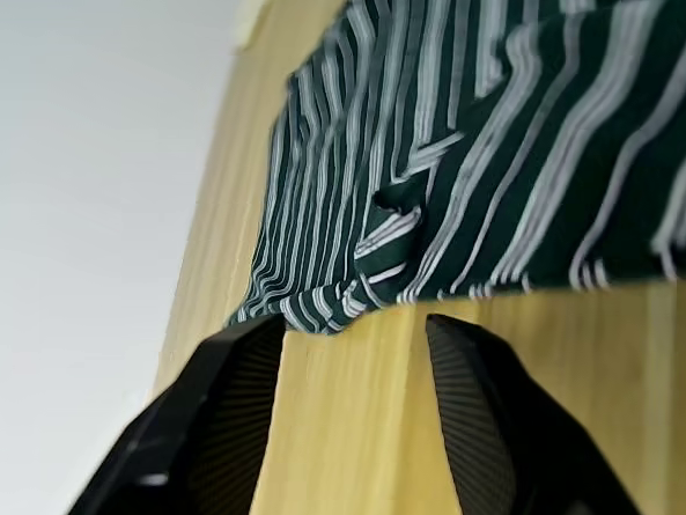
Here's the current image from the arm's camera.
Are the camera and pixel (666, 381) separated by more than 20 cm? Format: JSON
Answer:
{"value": false}
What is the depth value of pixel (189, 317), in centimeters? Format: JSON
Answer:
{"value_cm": 56.8}
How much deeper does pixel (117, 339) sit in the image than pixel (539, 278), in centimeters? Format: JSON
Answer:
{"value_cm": 50.9}
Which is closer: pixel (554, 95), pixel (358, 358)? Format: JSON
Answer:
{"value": "pixel (554, 95)"}
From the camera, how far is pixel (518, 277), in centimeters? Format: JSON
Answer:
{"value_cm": 13.1}
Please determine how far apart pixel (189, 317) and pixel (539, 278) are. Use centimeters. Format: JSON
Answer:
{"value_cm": 55.5}
